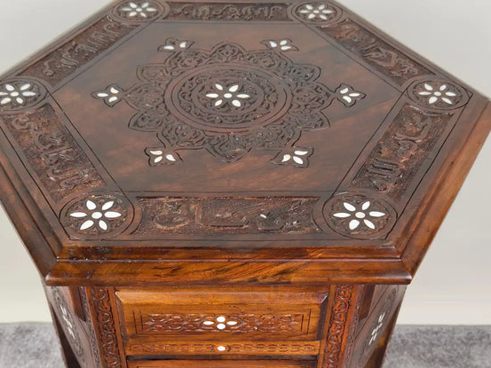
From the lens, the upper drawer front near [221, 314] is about 0.946 metres away.
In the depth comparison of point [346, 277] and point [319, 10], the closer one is point [346, 277].
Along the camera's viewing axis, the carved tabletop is 1.010 metres out.
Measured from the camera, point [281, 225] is 0.914 metres away.
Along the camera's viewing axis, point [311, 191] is 0.951 metres out.
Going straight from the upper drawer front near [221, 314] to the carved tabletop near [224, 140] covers 0.173 metres.
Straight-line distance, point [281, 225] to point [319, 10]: 0.393 metres.
